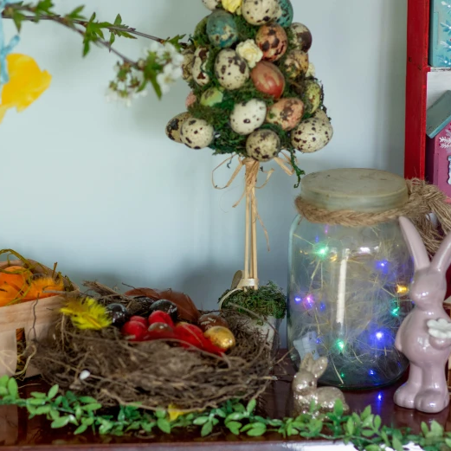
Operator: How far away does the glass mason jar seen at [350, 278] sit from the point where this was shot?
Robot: Maybe 1065 millimetres.
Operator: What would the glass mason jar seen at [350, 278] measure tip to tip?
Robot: Roughly 208 millimetres.
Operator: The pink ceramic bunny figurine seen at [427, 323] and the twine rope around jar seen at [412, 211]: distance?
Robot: That's roughly 112 millimetres.
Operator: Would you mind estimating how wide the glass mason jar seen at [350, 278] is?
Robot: Roughly 116 millimetres.
